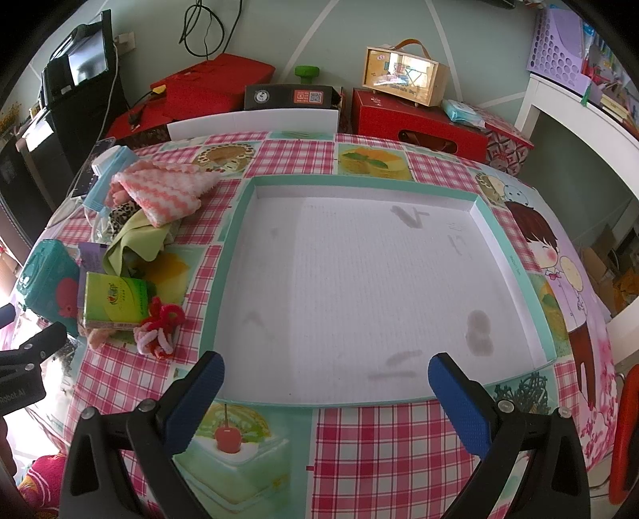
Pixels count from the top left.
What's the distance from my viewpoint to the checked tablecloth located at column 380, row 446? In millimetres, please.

Its depth is about 138 mm.

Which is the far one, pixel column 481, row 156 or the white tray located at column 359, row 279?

That would be pixel column 481, row 156.

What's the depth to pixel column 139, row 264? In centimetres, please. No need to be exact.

Somewhere near 21 cm.

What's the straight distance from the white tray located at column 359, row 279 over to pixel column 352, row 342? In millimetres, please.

Best guess: 59 mm.

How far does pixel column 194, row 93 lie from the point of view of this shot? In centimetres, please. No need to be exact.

Approximately 36 cm.

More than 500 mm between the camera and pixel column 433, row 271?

no

